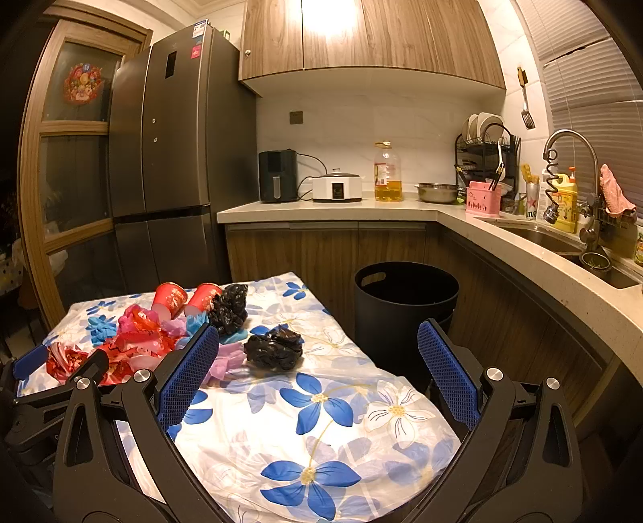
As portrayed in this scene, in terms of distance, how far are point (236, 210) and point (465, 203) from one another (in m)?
1.31

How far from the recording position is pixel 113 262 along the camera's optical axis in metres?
1.13

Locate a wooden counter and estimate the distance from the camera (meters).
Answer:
[523,249], 0.363 meters

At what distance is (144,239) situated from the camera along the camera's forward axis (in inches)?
40.43

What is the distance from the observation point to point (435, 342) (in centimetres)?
9.4

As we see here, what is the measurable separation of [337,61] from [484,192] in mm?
946

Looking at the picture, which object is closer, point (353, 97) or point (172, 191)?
point (172, 191)

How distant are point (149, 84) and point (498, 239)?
1538mm

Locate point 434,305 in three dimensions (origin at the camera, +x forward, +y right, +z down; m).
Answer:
(0.373, 0.195, 0.082)

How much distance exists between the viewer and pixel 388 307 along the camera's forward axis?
0.40m

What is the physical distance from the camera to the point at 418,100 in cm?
125.8

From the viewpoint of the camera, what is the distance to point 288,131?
4.724ft

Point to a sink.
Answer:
[563, 237]

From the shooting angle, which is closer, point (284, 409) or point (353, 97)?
point (284, 409)

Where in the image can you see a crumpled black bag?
[275,348]

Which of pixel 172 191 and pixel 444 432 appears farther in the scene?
pixel 172 191

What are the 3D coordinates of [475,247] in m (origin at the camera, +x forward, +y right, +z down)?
(0.634, 0.477, -0.026)

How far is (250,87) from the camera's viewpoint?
117.3cm

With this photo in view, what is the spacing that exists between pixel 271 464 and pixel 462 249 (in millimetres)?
805

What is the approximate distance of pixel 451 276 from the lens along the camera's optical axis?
1.570 feet

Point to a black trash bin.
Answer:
(406, 298)
